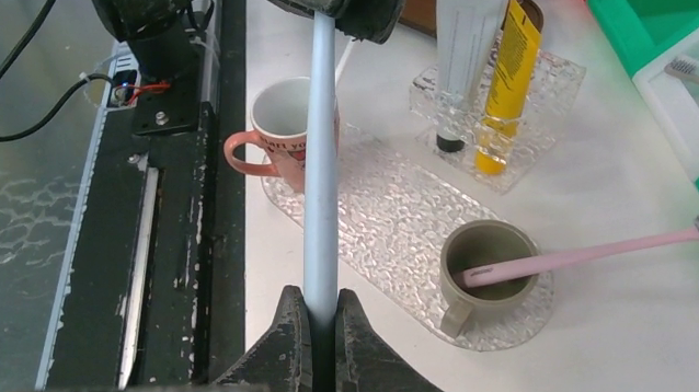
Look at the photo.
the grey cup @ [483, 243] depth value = 0.348 metres
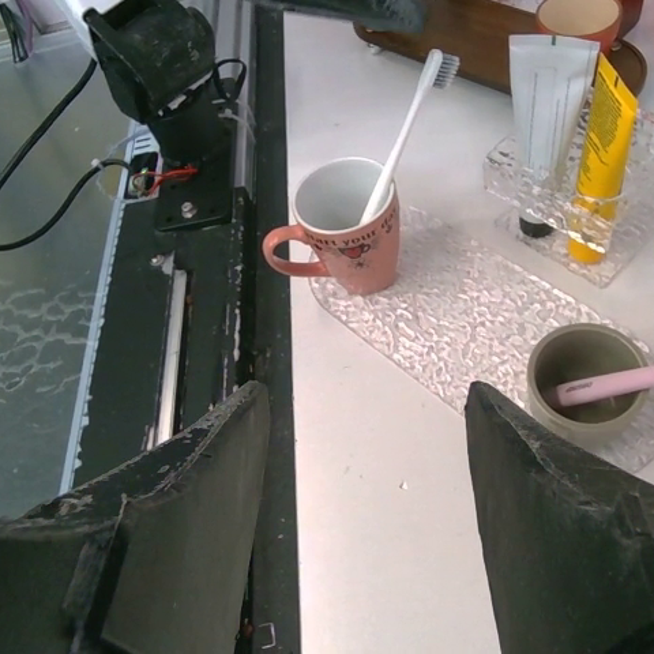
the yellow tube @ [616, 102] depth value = 0.315 metres
